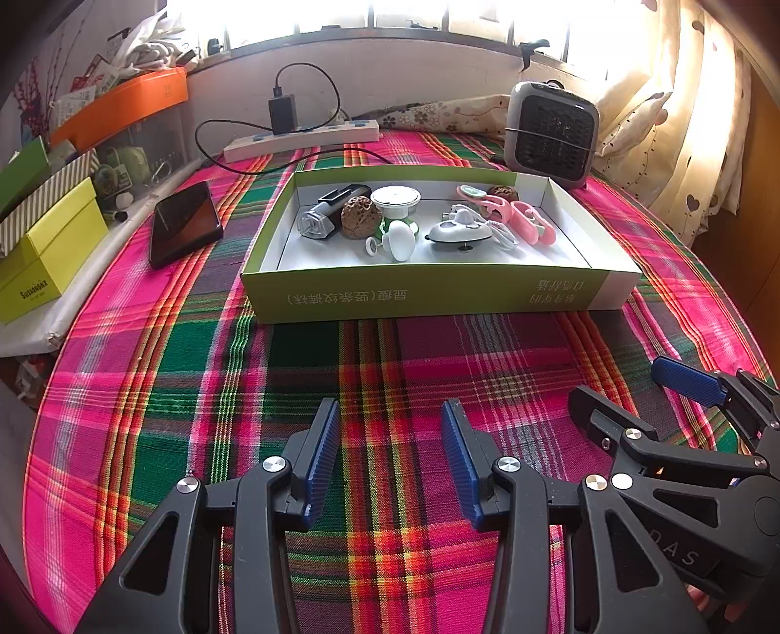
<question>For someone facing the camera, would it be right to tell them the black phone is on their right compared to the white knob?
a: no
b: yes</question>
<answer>b: yes</answer>
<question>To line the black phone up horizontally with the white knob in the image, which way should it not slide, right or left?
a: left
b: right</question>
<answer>a: left</answer>
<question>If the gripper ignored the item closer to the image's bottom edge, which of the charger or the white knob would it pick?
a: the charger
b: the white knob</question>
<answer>a: the charger</answer>
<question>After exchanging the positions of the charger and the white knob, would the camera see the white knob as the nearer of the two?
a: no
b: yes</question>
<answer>a: no</answer>
